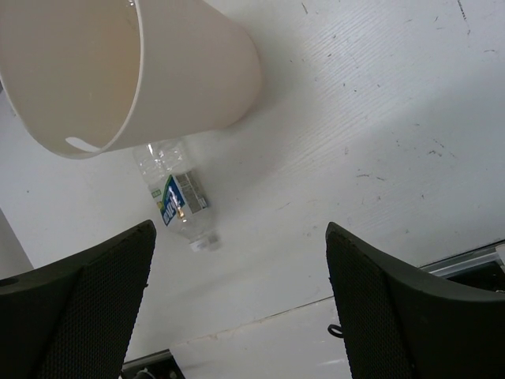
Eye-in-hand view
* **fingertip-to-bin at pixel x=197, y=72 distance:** 8 inches.
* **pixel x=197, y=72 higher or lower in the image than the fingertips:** Higher.
